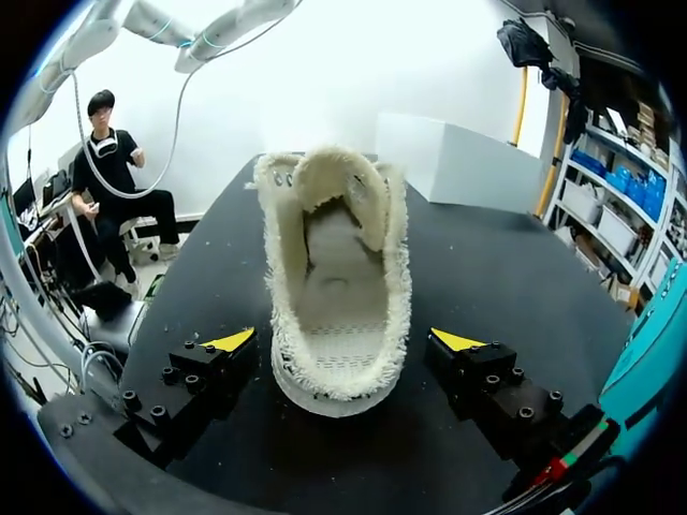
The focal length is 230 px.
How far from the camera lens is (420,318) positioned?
164 millimetres

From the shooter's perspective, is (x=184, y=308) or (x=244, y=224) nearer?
(x=184, y=308)

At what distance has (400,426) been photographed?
0.320 ft

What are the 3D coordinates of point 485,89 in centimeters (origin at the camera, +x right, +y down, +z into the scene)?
(112.5, -129.8, 116.2)

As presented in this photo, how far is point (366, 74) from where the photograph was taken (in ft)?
3.757

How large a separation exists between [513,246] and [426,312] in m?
0.224

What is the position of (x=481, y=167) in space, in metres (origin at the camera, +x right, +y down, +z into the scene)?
(0.247, -0.154, 0.330)

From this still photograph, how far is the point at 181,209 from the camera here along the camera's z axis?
1.531m

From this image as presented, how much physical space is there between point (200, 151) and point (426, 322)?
5.883 ft

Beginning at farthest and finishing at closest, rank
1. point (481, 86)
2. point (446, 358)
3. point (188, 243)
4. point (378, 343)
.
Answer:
point (481, 86) > point (188, 243) > point (378, 343) > point (446, 358)

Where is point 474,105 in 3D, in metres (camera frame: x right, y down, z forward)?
(1.023, -1.151, 1.256)

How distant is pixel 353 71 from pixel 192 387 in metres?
1.642

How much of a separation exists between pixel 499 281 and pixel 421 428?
0.181 metres

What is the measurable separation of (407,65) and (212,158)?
60.53 inches

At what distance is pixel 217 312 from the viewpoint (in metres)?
0.151

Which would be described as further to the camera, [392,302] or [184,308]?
[184,308]

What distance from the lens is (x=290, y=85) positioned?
1.144 metres

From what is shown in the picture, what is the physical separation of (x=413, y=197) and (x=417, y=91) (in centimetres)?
139.5

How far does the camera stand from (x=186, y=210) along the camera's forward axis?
1547 mm

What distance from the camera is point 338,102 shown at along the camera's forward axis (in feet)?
4.119

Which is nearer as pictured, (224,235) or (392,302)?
(392,302)

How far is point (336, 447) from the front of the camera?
3.41 inches

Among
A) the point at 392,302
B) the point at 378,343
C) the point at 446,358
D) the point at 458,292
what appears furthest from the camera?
the point at 458,292
